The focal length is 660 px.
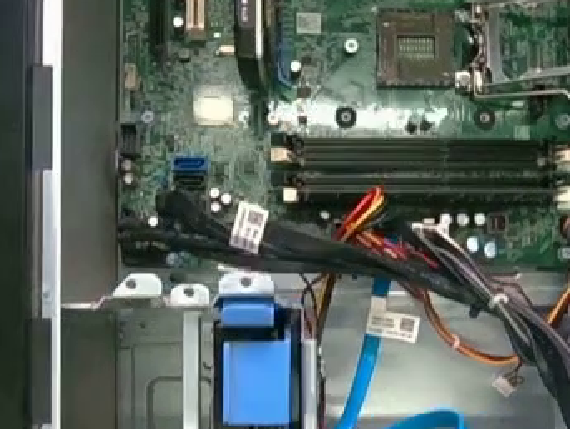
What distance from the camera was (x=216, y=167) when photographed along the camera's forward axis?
14.05 inches

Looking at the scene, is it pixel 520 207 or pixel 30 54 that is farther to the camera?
pixel 520 207

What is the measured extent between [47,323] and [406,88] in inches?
9.32

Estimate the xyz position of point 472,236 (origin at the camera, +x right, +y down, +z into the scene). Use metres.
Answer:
(0.100, 0.012, 0.347)

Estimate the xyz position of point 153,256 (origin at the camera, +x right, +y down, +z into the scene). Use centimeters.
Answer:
(-6.9, 2.3, 35.2)

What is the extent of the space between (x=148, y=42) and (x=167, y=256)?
0.376ft

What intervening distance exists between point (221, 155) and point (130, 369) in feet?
0.41

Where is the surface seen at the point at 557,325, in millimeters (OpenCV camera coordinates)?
(138, 56, 325)

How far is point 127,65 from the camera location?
36.3 centimetres

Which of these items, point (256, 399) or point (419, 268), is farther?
point (419, 268)

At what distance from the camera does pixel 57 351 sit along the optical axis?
0.650ft

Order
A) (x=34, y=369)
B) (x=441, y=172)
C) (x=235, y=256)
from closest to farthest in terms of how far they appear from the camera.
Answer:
1. (x=34, y=369)
2. (x=235, y=256)
3. (x=441, y=172)

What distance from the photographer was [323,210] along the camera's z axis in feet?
1.14

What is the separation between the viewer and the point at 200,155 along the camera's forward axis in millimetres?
358

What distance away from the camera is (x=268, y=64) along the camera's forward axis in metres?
0.32

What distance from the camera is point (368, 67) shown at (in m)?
0.36

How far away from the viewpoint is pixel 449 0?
0.37 metres

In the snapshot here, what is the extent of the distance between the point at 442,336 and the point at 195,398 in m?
0.17

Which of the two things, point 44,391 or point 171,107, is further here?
point 171,107

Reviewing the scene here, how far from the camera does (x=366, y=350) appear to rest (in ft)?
1.00

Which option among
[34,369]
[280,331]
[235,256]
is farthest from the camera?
[235,256]

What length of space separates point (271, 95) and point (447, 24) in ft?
0.34

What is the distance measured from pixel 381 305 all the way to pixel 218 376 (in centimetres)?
11.7
